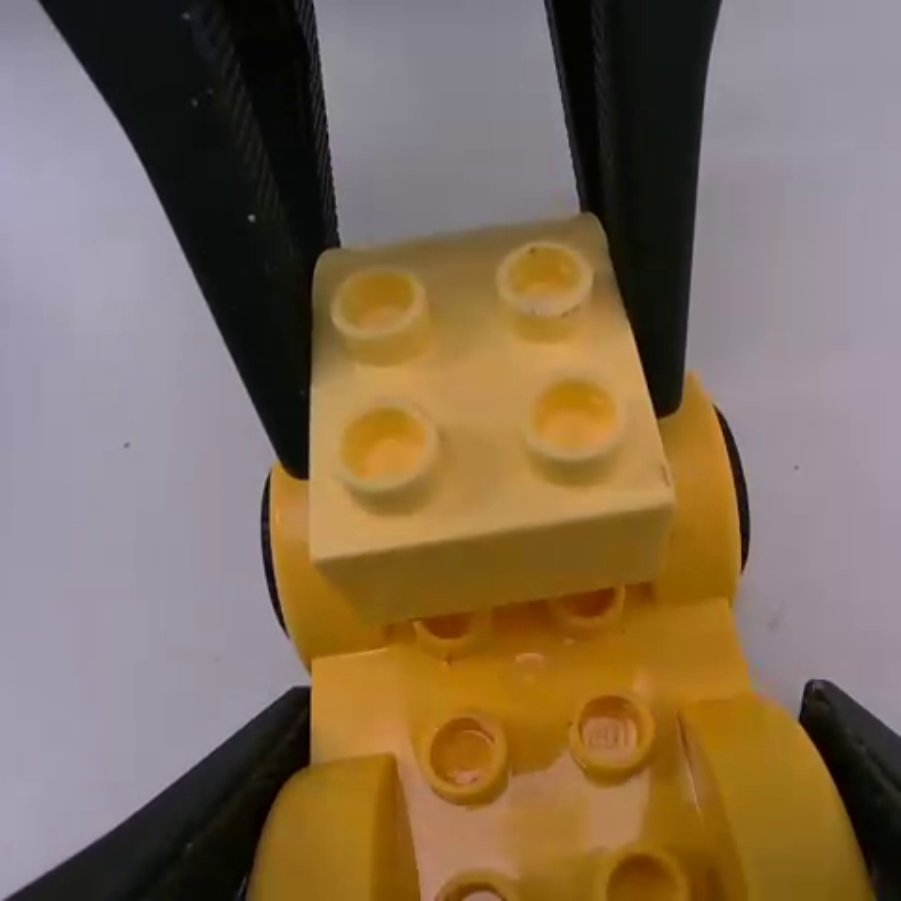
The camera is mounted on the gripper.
Depth estimate for the block at (488, 460), please. Give it in millimetres.
69 mm
Let's figure out how wide the block at (488, 460) is. Give it in millimetres.
32 mm
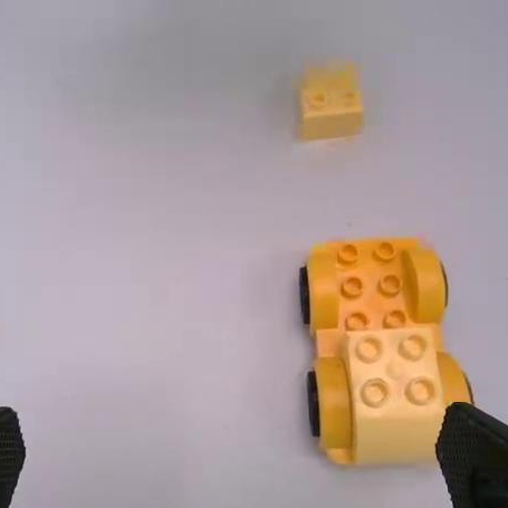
Depth estimate for the pale yellow block at (392, 363), please. Give it in millimetres.
161 mm
Let's figure out how wide the studded yellow block at (329, 95) is. Give it in millimetres.
33 mm
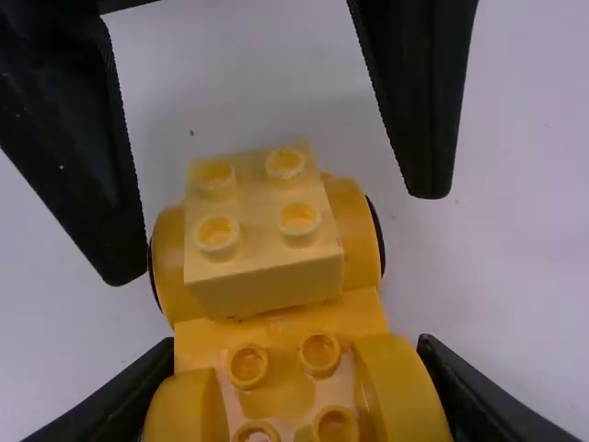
Depth estimate for the block at (262, 244), please. Give it in millimetres.
76 mm
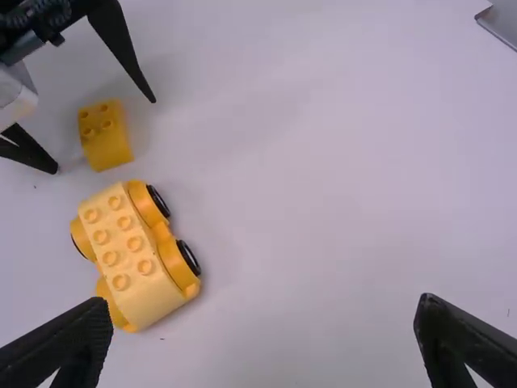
Depth estimate for the block at (102, 132), please. Give it in millimetres.
242 mm
